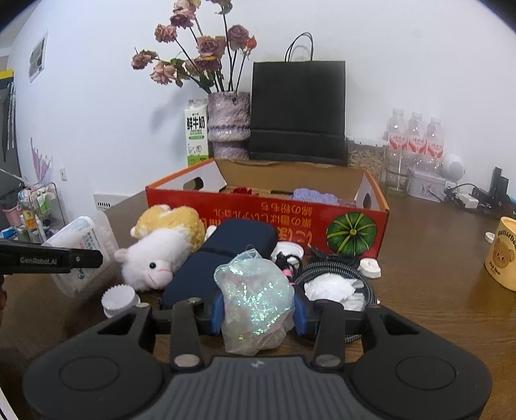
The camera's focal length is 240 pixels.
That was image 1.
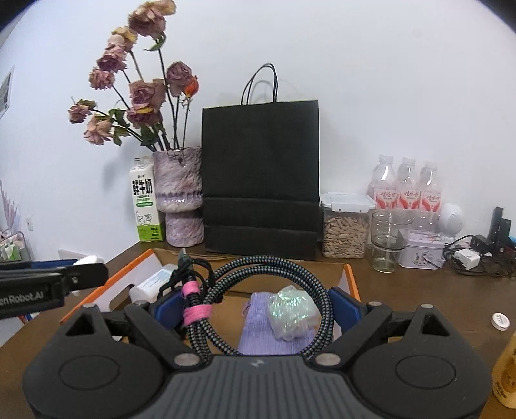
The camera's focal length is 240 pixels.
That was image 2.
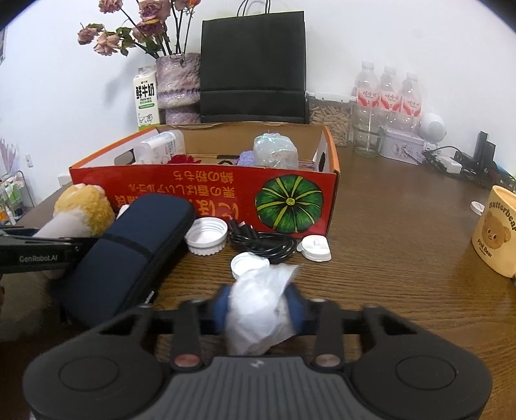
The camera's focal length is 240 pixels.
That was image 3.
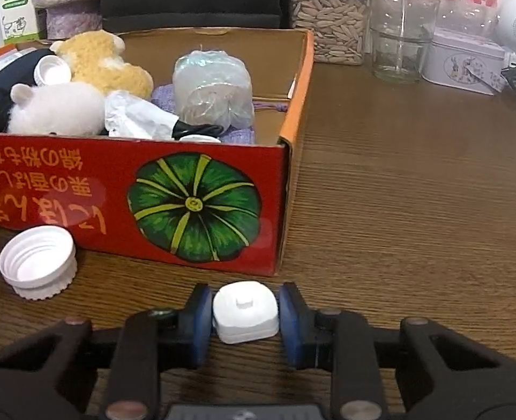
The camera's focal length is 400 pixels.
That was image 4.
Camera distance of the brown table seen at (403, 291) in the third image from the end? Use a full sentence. The distance from the camera to the brown table seen at (403, 291) in the third image from the end is 0.367 m.
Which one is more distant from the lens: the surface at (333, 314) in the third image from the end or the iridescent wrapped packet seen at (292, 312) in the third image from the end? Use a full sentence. Seen from the camera, of the surface at (333, 314) in the third image from the end and the iridescent wrapped packet seen at (292, 312) in the third image from the end the further one is the iridescent wrapped packet seen at (292, 312) in the third image from the end.
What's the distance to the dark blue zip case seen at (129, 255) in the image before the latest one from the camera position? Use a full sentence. The dark blue zip case seen at (129, 255) in the image before the latest one has a depth from the camera of 0.158 m.
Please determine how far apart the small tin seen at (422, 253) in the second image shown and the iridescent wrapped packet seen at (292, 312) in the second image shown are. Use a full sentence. The straight-line distance between the small tin seen at (422, 253) in the second image shown and the iridescent wrapped packet seen at (292, 312) in the second image shown is 0.344 m.
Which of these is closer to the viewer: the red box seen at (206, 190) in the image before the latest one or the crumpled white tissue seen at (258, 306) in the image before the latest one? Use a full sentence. Looking at the red box seen at (206, 190) in the image before the latest one and the crumpled white tissue seen at (258, 306) in the image before the latest one, what sits nearer the lens is the crumpled white tissue.
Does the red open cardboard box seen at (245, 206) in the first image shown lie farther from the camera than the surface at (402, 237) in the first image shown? No
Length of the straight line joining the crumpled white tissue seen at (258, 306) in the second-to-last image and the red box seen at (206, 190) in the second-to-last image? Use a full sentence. Going straight from the crumpled white tissue seen at (258, 306) in the second-to-last image to the red box seen at (206, 190) in the second-to-last image covers 0.136 m.
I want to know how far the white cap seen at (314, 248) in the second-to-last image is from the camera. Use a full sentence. The white cap seen at (314, 248) in the second-to-last image has a depth from the camera of 0.202 m.
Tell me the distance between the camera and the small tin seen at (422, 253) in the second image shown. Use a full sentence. The camera's distance to the small tin seen at (422, 253) in the second image shown comes out to 0.418 m.
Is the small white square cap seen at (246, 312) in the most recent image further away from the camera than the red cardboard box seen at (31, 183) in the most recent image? No
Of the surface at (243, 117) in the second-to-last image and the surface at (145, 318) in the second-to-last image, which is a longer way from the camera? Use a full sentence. Of the surface at (243, 117) in the second-to-last image and the surface at (145, 318) in the second-to-last image, the camera is farther from the surface at (243, 117) in the second-to-last image.
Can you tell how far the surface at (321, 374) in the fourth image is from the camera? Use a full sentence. The camera sees the surface at (321, 374) in the fourth image at a depth of 0.147 m.
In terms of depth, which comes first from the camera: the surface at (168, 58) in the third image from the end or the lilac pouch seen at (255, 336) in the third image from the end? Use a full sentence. Between the surface at (168, 58) in the third image from the end and the lilac pouch seen at (255, 336) in the third image from the end, the one closer to the camera is the lilac pouch seen at (255, 336) in the third image from the end.
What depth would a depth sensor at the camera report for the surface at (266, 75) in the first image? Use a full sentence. The distance from the camera to the surface at (266, 75) in the first image is 0.536 m.
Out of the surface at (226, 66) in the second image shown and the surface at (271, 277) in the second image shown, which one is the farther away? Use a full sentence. For the surface at (226, 66) in the second image shown versus the surface at (271, 277) in the second image shown, the deeper object is the surface at (226, 66) in the second image shown.
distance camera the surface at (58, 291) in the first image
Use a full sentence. The surface at (58, 291) in the first image is at a depth of 0.215 m.
